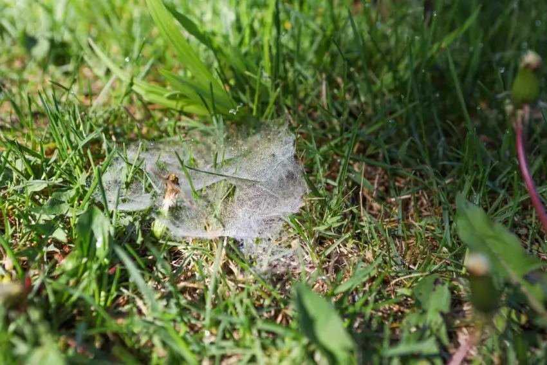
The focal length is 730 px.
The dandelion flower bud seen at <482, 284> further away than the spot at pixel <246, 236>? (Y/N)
N
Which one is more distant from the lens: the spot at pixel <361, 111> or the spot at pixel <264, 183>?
The spot at pixel <361, 111>
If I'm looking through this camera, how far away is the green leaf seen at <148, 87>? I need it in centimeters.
~44.3 centimetres
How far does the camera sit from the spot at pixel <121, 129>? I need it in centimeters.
~44.4 centimetres
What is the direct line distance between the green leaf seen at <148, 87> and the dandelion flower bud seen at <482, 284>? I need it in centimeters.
~23.7 centimetres
